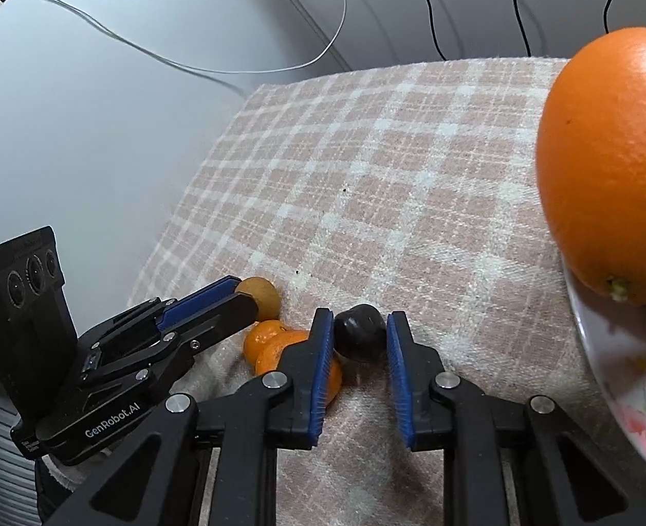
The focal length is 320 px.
Query: Tell me the distance from the viewpoint to pixel (237, 137). Answer in a sentence.
Result: Pixel (237, 137) lies at roughly 34.3 centimetres from the camera.
Query: What's the camera depth reading for pixel (105, 160)? Answer in a sentence.
Result: The z-distance from the camera to pixel (105, 160) is 29.4 centimetres.
Query: What distance is pixel (409, 456) from the camera at? Answer in a sentence.
Result: The distance from the camera to pixel (409, 456) is 10.8 centimetres.
Query: What is the depth value of pixel (142, 256)? Answer in a sentence.
Result: The image puts pixel (142, 256) at a depth of 35.9 centimetres.
Query: If I'm looking through this camera, how far away is pixel (509, 231)? Answer in a sentence.
Result: Pixel (509, 231) lies at roughly 12.2 centimetres from the camera.
Query: Estimate depth: pixel (417, 487). Answer in a sentence.
Result: The distance between the lens and pixel (417, 487) is 9.9 centimetres.
Query: Tell me the distance from the camera to pixel (254, 401). Answer in a sentence.
Result: The estimated depth of pixel (254, 401) from the camera is 7.4 centimetres.
